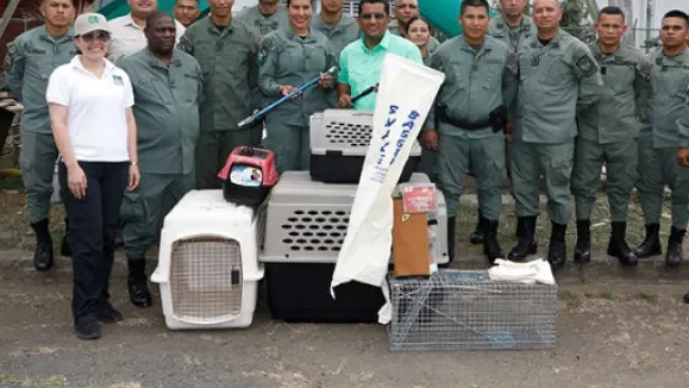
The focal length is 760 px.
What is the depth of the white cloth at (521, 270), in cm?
395.1
